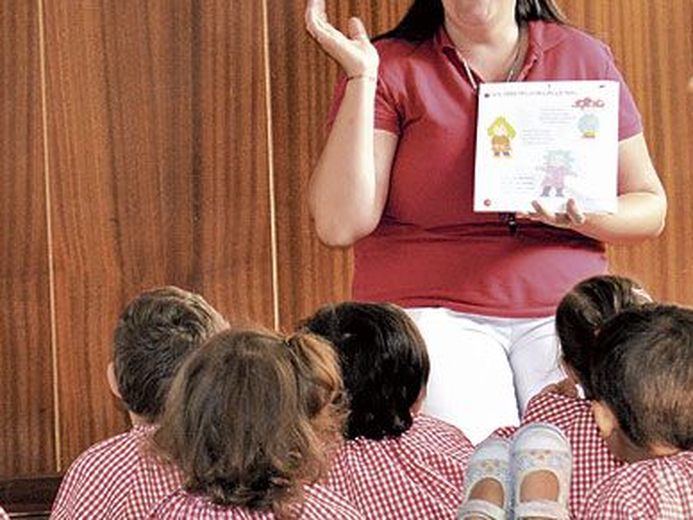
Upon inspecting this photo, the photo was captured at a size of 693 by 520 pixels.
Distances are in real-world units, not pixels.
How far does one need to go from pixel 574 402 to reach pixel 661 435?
588mm

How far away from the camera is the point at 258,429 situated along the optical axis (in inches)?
130

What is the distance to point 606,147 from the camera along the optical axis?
464cm

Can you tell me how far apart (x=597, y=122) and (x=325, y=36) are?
1.89 feet

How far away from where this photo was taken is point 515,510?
3.14 metres

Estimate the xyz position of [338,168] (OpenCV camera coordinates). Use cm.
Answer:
(-1, -18, 465)

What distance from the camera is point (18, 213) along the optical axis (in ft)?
19.0

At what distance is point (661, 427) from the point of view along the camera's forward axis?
3213mm

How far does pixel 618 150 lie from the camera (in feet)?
15.6

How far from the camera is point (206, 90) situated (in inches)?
232

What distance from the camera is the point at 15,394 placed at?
5813mm

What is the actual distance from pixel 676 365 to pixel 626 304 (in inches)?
23.0

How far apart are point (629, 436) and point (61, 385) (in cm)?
282

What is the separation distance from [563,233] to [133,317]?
1076 millimetres

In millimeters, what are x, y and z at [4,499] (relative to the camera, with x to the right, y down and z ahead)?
(-846, 598, 5798)

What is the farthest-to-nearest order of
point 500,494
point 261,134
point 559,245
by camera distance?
point 261,134 > point 559,245 > point 500,494

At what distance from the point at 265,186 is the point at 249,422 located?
2.67 m

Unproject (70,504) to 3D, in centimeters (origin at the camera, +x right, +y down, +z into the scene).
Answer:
(-45, 41, 385)

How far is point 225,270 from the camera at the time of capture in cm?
593

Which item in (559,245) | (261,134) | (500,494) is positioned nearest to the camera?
(500,494)

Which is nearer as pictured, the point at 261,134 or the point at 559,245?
the point at 559,245

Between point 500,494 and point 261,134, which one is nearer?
point 500,494
